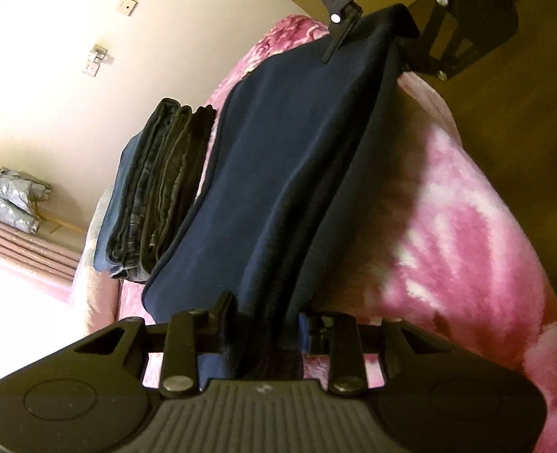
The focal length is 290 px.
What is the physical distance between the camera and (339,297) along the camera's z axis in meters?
0.168

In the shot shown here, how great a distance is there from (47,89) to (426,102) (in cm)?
192.6

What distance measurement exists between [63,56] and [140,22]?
0.505 m

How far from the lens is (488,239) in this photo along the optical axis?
0.112 meters

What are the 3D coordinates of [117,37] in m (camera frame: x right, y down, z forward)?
(-0.827, -1.012, 1.093)

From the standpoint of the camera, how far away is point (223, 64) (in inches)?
53.67

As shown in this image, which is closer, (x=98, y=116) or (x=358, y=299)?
(x=358, y=299)

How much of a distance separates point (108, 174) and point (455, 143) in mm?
2073

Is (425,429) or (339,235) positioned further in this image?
(339,235)

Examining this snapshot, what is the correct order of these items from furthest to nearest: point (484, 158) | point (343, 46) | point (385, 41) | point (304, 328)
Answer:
1. point (484, 158)
2. point (343, 46)
3. point (385, 41)
4. point (304, 328)

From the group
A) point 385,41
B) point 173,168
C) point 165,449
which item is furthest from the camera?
point 173,168

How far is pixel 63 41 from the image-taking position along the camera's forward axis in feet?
3.248

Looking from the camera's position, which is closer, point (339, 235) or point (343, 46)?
point (339, 235)

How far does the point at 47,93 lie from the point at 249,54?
153.2 cm

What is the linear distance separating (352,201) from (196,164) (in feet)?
1.277

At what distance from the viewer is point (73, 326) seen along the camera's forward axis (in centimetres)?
60.7

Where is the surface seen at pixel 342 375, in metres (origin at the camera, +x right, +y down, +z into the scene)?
(0.017, 0.038, 0.066)

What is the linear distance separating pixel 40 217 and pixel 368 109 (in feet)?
7.359

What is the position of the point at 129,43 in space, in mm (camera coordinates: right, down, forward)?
(-769, -983, 1139)

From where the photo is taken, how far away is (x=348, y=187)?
5.08 inches

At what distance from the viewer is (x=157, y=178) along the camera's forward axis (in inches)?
16.71

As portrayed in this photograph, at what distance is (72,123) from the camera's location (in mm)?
1375

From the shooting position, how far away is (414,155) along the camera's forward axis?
160mm
